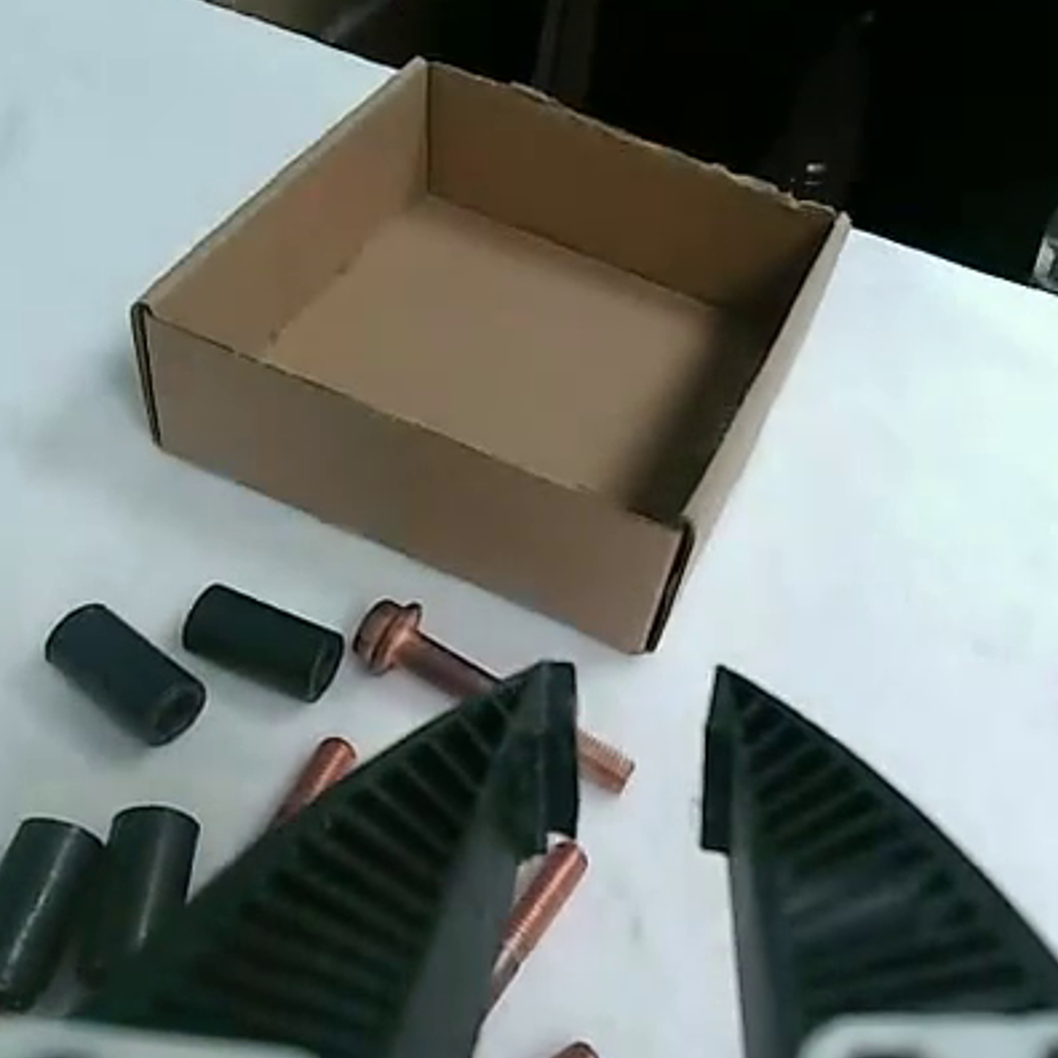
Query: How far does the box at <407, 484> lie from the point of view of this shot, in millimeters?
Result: 301mm
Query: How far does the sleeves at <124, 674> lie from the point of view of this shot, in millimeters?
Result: 270mm
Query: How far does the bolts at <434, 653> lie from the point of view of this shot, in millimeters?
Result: 296mm
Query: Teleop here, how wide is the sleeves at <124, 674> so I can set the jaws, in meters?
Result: 0.018m
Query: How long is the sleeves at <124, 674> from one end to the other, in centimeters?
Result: 3.7cm
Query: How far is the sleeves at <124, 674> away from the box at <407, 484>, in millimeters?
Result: 78mm
